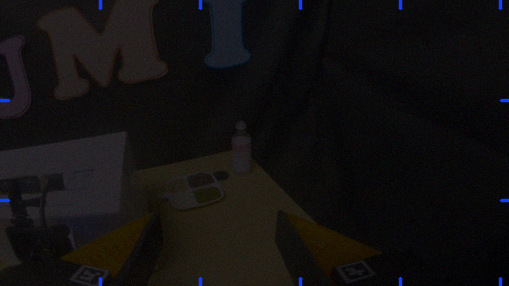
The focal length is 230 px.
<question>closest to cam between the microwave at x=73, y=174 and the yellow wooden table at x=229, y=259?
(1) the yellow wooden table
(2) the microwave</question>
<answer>(2) the microwave</answer>
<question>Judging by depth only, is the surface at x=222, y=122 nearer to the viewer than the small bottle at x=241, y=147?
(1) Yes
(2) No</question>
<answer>(2) No</answer>
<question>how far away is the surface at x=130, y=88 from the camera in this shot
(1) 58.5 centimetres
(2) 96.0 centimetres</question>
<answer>(1) 58.5 centimetres</answer>
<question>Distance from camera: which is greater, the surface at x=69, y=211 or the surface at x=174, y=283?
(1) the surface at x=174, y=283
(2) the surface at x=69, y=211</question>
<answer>(1) the surface at x=174, y=283</answer>
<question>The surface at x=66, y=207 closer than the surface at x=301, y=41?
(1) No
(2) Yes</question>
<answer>(2) Yes</answer>
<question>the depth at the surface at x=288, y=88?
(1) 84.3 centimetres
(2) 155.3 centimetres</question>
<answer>(1) 84.3 centimetres</answer>
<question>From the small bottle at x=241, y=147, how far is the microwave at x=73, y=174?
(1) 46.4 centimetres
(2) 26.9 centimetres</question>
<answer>(1) 46.4 centimetres</answer>
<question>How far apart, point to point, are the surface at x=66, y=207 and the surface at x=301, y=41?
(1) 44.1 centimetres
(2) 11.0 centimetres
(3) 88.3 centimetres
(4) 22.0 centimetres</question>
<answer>(3) 88.3 centimetres</answer>
